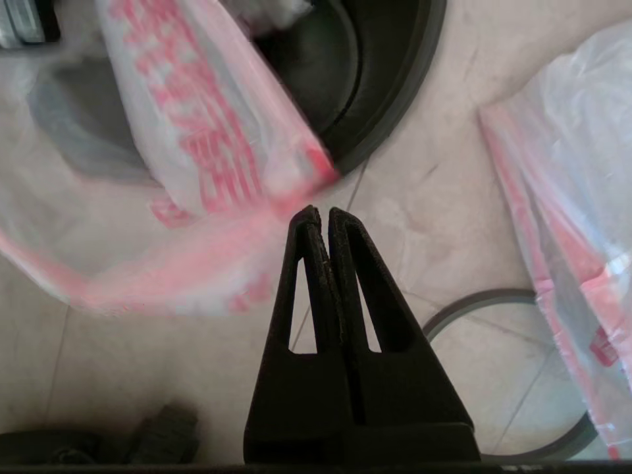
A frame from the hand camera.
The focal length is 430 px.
Prompt: For this image, is the camera closer to the spot at column 534, row 198 or not, when compared with the spot at column 425, row 153? Yes or no?
Response: Yes.

Prompt: I need to know: is the spot at column 579, row 56 over 17 centimeters from the camera? Yes or no?
Response: Yes.

Prompt: How far is the spot at column 489, row 133 located from the spot at column 521, row 118 in centimetres? No need to be exact.
Response: Just about 4 centimeters.

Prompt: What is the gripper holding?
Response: Nothing; its jaws look closed and empty.

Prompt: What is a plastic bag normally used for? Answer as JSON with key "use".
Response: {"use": "carrying or holding items"}

Prompt: How far back from the lens is the new bag located at column 613, row 197 in centimetres? No need to be exact.
Response: Approximately 38 centimeters.

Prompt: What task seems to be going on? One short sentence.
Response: A plastic bag seems to be being taken out of or put into a round black bin.

